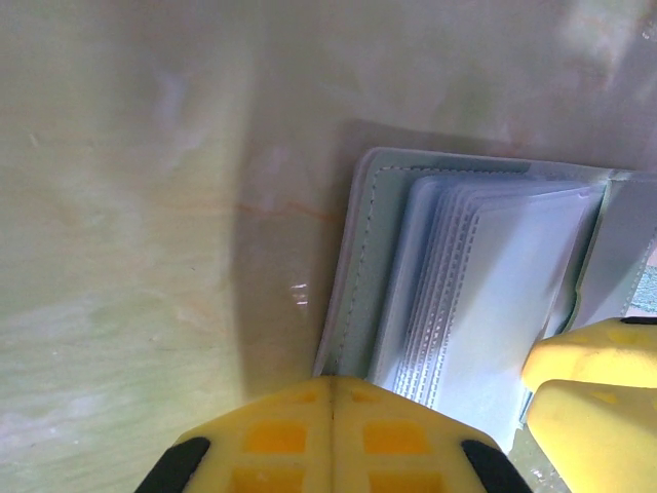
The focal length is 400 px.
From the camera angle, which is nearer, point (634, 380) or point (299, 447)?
point (299, 447)

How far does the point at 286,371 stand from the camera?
0.288 feet

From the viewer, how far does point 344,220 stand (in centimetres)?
8.3

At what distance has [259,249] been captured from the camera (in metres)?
0.074

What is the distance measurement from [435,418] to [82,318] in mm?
60

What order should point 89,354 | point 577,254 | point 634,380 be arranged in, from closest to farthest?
point 89,354 → point 634,380 → point 577,254

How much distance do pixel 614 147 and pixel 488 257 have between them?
86mm

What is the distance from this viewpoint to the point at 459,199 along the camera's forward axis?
0.272 ft

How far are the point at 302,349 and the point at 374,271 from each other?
0.076 feet

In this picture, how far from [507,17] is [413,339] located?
75mm

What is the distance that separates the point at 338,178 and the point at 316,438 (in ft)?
0.151

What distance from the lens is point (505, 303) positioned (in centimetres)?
10.6

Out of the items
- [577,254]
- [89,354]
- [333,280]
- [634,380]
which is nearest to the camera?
[89,354]

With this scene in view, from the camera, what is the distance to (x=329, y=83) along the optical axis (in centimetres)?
7.0

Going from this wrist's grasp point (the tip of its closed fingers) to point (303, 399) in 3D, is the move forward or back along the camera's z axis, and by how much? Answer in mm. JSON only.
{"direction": "back", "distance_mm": 17}

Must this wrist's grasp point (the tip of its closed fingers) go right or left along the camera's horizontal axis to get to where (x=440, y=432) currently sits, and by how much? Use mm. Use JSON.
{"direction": "right", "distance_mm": 17}

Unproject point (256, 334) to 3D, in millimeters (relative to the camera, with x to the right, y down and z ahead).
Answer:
(-14, 17, 80)

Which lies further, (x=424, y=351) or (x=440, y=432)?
(x=424, y=351)

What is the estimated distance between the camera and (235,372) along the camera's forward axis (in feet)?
0.263

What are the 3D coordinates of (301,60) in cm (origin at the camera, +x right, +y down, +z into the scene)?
(-0.4, -3.0, 6.6)

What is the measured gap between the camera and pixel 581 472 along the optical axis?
0.311 ft

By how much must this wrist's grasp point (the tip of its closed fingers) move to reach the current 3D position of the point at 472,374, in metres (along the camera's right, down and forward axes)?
(0.038, 0.005, 0.013)

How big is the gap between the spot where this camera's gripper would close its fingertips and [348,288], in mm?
24

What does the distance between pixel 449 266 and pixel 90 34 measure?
74 millimetres

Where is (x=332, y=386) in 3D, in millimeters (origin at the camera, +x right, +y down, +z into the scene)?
(1, 29, 83)

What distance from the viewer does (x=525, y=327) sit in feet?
0.391
